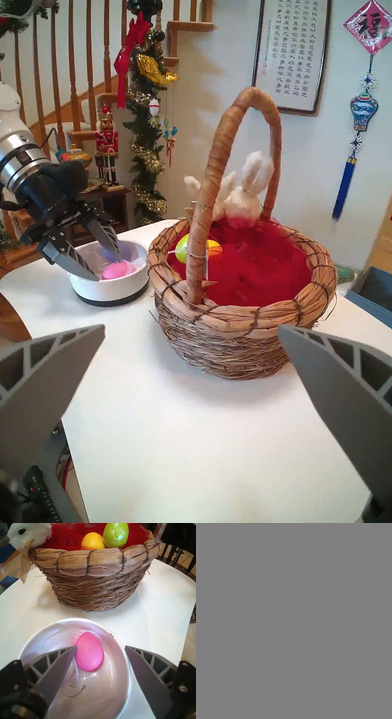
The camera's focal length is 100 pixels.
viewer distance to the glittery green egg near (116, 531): 4.5 inches
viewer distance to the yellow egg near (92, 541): 5.1 inches
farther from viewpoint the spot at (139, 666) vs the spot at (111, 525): The spot at (111, 525)
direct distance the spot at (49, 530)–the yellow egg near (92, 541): 2.4 inches
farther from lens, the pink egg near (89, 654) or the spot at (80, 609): The spot at (80, 609)
